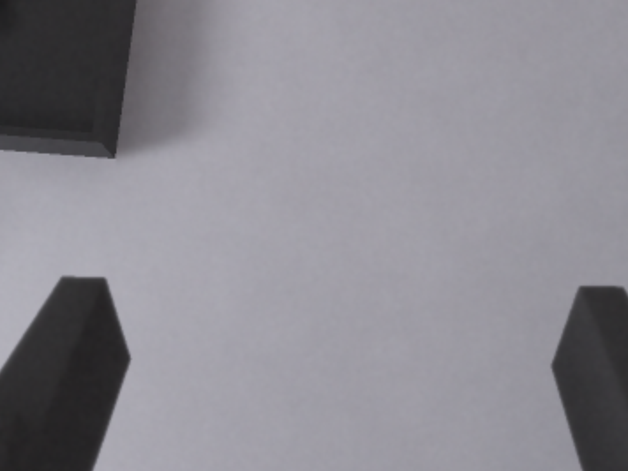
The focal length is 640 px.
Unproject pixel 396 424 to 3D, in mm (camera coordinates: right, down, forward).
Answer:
(36, 83, 279)

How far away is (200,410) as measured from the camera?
0.279 m

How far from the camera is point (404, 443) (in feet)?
0.911

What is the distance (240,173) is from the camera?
0.989 feet

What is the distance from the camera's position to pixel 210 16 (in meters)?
0.318

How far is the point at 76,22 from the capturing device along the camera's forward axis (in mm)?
312

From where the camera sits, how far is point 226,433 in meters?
0.278

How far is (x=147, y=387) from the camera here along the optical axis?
0.281m

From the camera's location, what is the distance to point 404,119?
1.012 ft

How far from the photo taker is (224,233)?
0.970 feet
